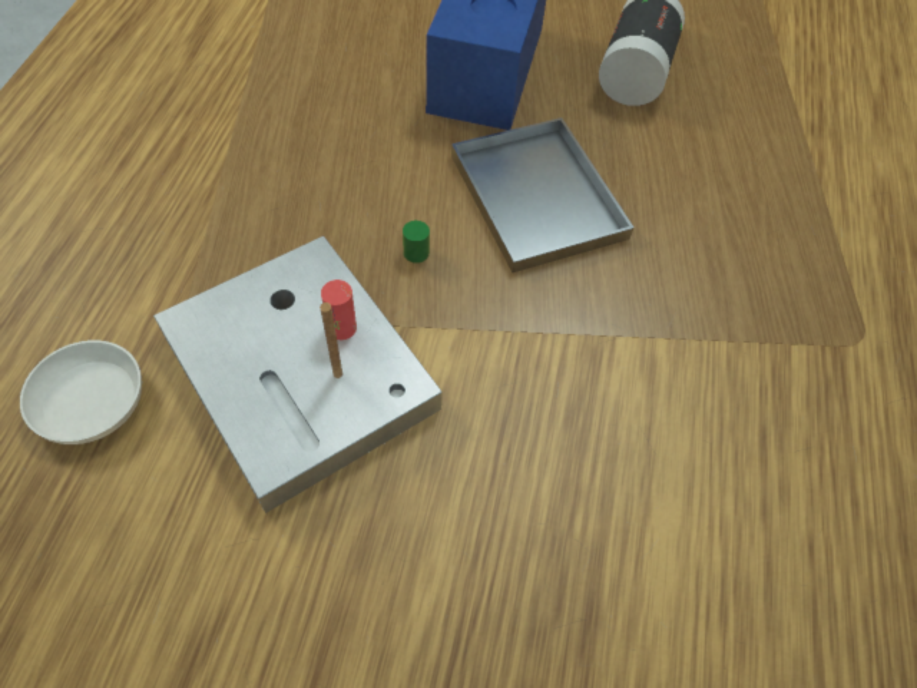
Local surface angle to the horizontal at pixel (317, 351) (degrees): 0
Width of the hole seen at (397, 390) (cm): 1
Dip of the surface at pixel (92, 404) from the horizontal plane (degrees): 0
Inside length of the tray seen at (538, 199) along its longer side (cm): 11
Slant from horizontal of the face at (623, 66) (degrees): 90
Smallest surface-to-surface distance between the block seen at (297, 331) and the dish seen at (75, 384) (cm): 2
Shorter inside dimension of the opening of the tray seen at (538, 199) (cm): 8
